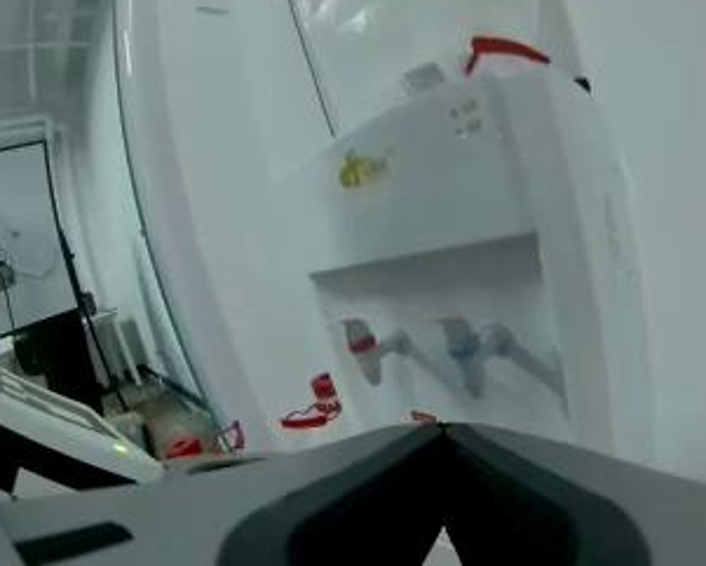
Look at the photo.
Prompt: Which is farther out, pixel (568,177) or pixel (439,29)?
Response: Pixel (439,29).

Prompt: Pixel (636,111) vs pixel (127,313): is the first one farther from the camera?
Response: No.

Prompt: How far is pixel (315,301) to pixel (470,29)?
Response: 29.8 centimetres.

Prompt: Looking from the camera, how much further away is pixel (315,301) than pixel (470,29)?
Response: 15.2 centimetres.

